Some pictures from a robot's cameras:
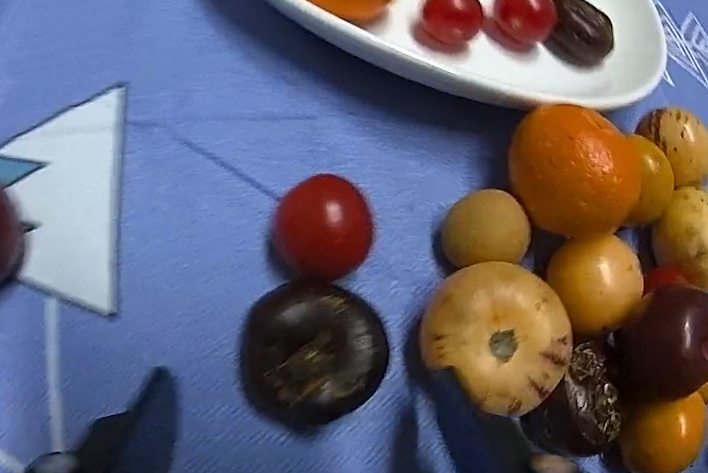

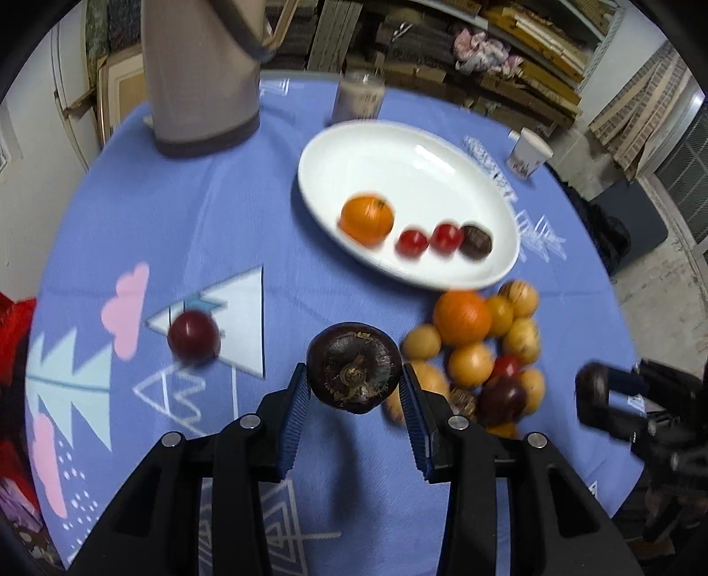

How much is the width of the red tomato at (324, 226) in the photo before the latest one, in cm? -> About 3.0 cm.
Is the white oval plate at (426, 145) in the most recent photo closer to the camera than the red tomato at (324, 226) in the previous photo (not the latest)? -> No.
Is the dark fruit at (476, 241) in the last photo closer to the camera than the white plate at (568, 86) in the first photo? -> No.
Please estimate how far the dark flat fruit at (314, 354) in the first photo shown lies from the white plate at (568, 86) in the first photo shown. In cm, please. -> About 16.9 cm.
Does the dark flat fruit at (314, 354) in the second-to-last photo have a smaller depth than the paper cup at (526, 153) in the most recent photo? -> Yes.
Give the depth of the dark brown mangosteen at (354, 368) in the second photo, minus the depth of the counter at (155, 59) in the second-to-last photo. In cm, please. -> -6.0 cm.
